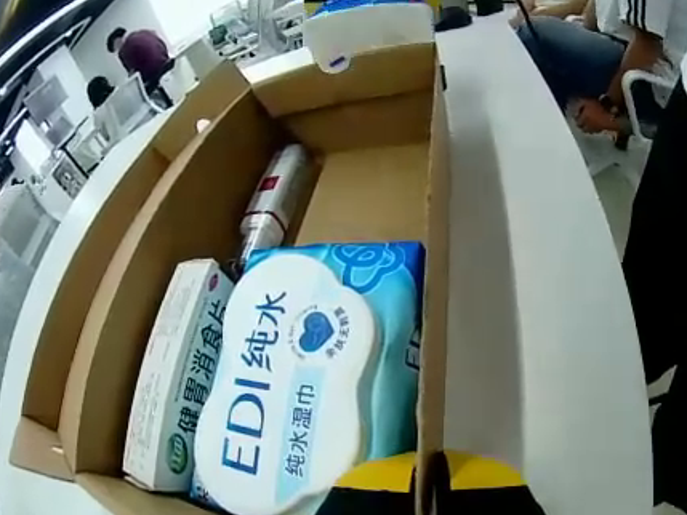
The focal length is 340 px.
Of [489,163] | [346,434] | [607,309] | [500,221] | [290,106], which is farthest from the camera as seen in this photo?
[290,106]

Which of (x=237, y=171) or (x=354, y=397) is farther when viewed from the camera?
(x=237, y=171)

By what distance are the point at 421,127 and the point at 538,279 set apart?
0.16m

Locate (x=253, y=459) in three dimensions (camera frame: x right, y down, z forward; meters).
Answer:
(-0.037, 0.072, 0.107)

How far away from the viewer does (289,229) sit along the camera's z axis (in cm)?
25.4

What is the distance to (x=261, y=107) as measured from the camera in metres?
0.27

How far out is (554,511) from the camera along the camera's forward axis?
0.10m

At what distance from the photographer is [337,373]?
116 millimetres

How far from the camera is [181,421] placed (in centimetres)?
13.6

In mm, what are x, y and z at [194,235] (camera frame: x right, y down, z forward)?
(-96, -16, 202)

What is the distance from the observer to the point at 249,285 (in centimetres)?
15.4

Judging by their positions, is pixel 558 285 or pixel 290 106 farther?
pixel 290 106

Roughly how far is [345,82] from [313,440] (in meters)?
0.24

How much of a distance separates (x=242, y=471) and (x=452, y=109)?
1.082ft

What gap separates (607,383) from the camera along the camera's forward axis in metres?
0.12

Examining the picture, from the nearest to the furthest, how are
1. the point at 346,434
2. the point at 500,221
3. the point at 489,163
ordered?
1. the point at 346,434
2. the point at 500,221
3. the point at 489,163

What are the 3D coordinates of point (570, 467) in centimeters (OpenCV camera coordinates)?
(10.2, 9.7, 10.8)

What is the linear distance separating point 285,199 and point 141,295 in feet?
0.42

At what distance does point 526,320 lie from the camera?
161 millimetres

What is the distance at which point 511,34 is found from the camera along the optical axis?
0.41m

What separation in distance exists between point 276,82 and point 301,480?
268 millimetres

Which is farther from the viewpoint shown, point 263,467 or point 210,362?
point 210,362

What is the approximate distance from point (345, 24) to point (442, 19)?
37.5cm
